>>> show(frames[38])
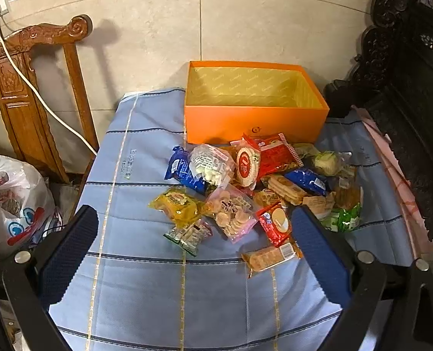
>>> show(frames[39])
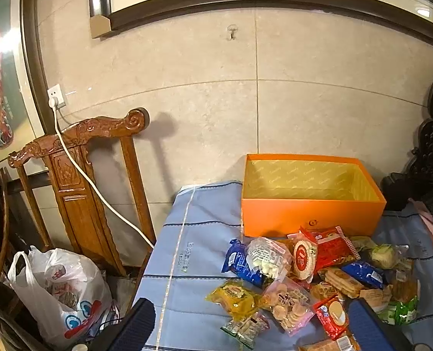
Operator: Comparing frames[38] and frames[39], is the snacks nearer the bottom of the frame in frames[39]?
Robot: Yes
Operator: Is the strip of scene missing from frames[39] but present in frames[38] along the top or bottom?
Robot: Bottom
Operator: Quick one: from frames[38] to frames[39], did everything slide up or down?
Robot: Down
